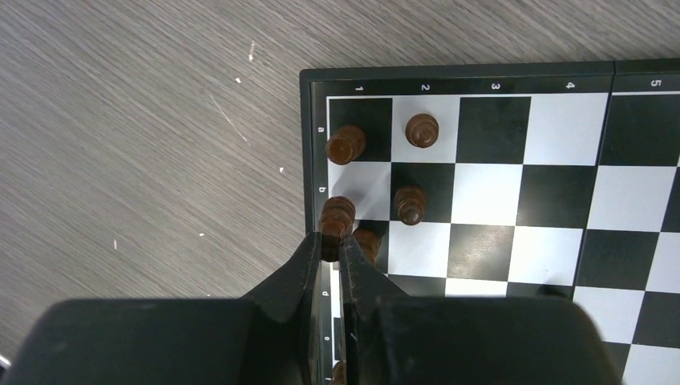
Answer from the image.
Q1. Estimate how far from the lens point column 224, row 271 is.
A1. Somewhere near 0.233 meters.

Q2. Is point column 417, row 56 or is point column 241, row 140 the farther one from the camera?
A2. Point column 241, row 140 sits farther back.

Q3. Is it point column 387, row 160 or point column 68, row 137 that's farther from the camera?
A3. Point column 68, row 137 sits farther back.

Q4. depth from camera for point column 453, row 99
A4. Roughly 0.164 meters.

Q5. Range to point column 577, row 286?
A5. Looks like 0.177 meters.

